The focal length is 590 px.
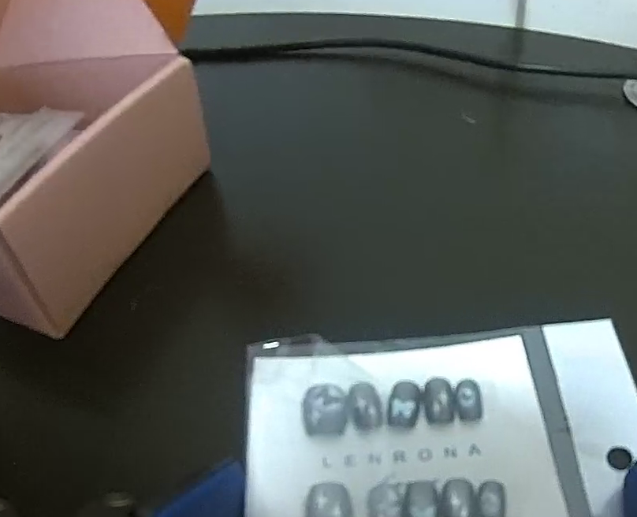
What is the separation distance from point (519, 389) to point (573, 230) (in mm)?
81

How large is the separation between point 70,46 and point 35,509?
8.72 inches

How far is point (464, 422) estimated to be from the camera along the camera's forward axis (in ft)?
0.511

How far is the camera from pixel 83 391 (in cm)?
18.5

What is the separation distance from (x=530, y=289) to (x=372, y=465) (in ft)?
0.277

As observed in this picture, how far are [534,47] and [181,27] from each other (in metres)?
0.234

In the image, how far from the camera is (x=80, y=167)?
7.74 inches

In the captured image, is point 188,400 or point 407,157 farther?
point 407,157

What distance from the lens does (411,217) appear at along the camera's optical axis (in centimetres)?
22.8

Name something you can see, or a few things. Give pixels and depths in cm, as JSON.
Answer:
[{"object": "nail-set packet", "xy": [418, 468], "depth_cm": 14.8}]

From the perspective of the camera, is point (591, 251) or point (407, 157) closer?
point (591, 251)

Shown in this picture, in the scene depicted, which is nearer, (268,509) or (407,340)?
(268,509)

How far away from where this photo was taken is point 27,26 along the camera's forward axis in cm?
29.0

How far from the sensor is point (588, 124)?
270 millimetres

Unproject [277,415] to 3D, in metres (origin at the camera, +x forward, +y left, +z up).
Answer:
(0.167, 0.013, -0.046)

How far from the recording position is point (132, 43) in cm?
25.1

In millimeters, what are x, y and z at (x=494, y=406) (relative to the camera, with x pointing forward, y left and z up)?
(158, -50, -42)

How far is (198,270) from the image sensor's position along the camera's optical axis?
0.221 meters
